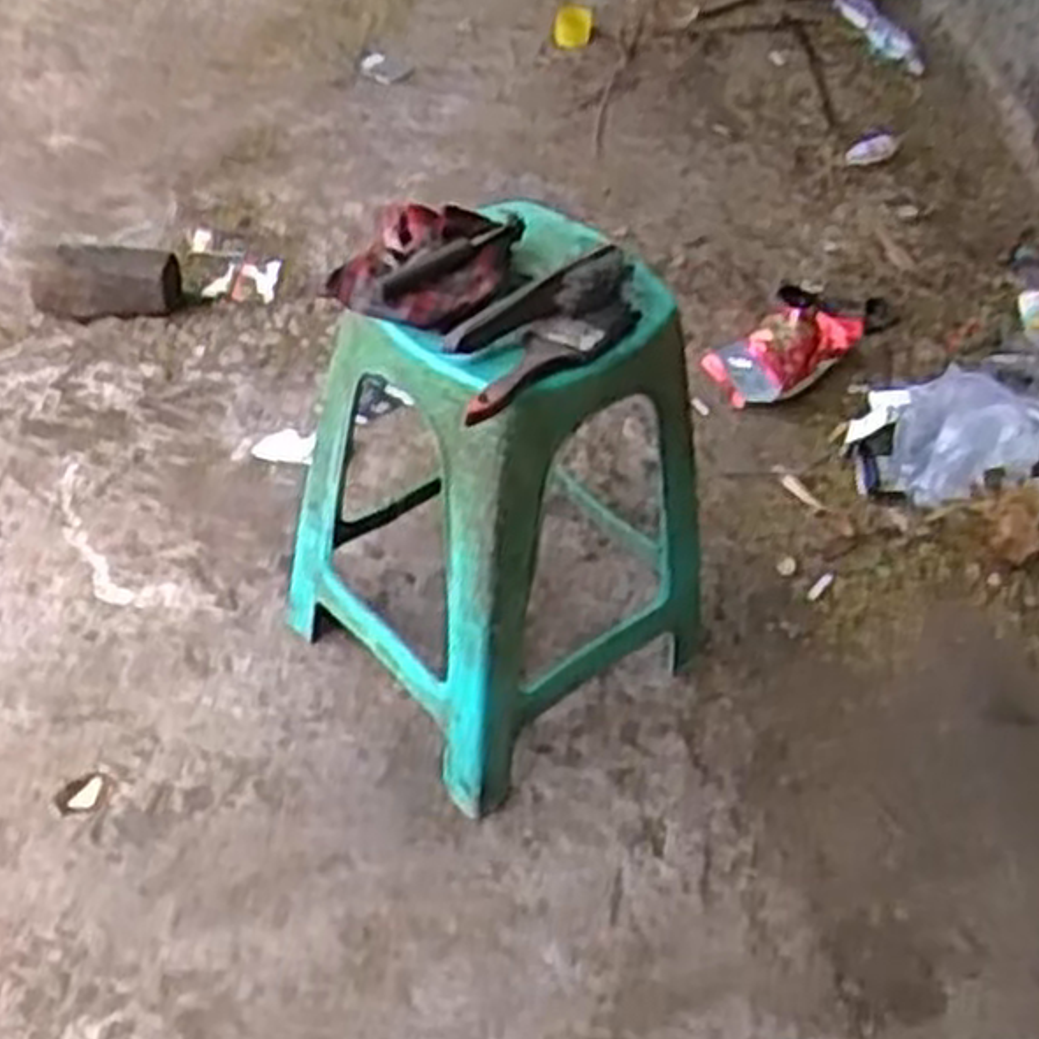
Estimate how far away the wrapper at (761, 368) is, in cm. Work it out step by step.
Endpoints: (728, 399), (863, 318)
True size ≈ 20.8 cm
Size in the image = sqrt((863 - 728)^2 + (399 - 318)^2) = 157 px
Focal length ≈ 1390 px
Depth = focal length * true size / size in the image = 1390 * 20.8 / 157 = 184.2 cm
